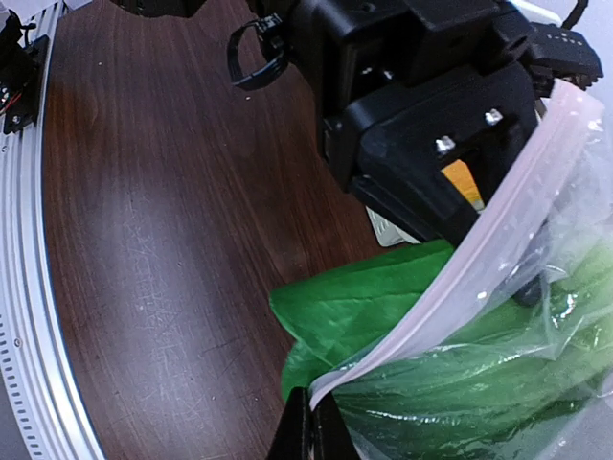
Operator: Depth reading at the point at x=202, y=51? Reply in plain English.
Robot: Depth: 36.5 centimetres.
Operator: Estimate how far from the lens the point at x=301, y=240 is. Reply in plain English.
Robot: The point at x=301, y=240 sits about 31.3 centimetres away.
Operator: Camera distance of the point at x=421, y=191? Reply in plain English.
Robot: 8.3 centimetres from the camera.
Operator: Estimate how far from the lens the point at x=147, y=117 is. Reply in plain English.
Robot: Looks like 33.8 centimetres.
Operator: How far away does the point at x=352, y=216 sit from the point where this was shot? Reply in plain English.
Robot: The camera is 32.1 centimetres from the point at x=352, y=216.
